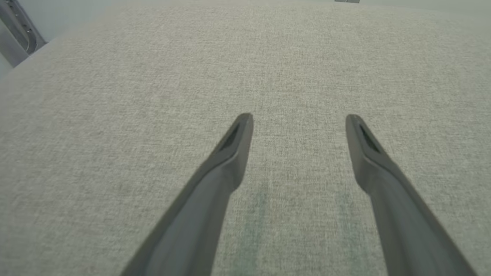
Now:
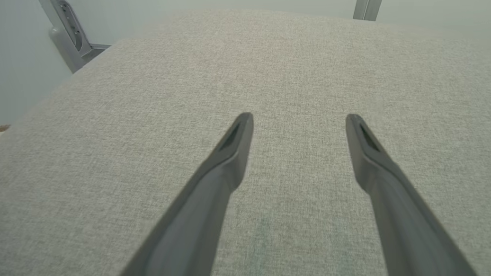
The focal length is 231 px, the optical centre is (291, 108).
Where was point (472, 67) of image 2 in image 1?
[472, 56]
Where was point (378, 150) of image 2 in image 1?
on the gripper
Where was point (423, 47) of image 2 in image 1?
[413, 33]
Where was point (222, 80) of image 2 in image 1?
[159, 91]
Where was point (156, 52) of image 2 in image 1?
[82, 57]
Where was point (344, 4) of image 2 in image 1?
out of view
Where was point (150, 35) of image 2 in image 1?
[81, 34]
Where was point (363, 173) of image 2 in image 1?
on the gripper
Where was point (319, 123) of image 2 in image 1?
[285, 147]
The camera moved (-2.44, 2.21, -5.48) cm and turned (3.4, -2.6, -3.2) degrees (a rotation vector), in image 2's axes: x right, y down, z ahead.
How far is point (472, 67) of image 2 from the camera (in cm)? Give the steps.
Same point in image 1: (472, 56)
Lens distortion: small
Corrected for the turn = (472, 56) rotated by (-3.4, 2.6, 3.2) degrees = (490, 79)
Parallax in x = 490 − 472 = 18 px
Pixels from centre = 490 − 291 = 199 px
Depth = (focal length × move right − pixels from centre × move ahead) ÷ parallax = (231 × (-2.44) − 199 × (-5.48)) ÷ 18 = (-563.64 − (-1090.52)) ÷ 18 = 526.88 ÷ 18 = 29.3 cm
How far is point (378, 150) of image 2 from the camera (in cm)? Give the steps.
Same point in image 1: it moves with the camera, so can't triangulate
Estimated depth ≈ 8.3 cm
